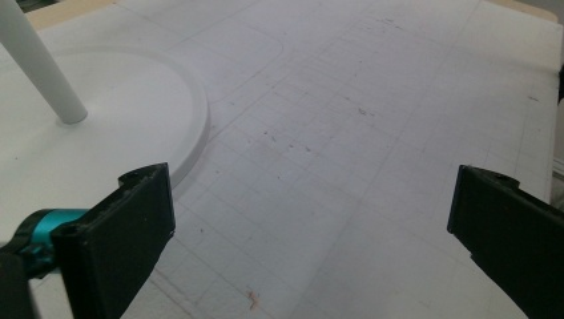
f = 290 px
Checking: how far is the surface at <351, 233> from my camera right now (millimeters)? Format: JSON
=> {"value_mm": 195}
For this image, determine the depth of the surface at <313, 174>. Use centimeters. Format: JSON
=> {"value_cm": 22.3}
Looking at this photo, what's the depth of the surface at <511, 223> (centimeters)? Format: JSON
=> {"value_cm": 7.0}
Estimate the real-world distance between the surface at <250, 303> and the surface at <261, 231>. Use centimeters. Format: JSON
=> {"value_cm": 4.4}
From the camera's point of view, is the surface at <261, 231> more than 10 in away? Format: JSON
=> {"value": false}
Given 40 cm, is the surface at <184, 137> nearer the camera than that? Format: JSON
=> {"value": true}
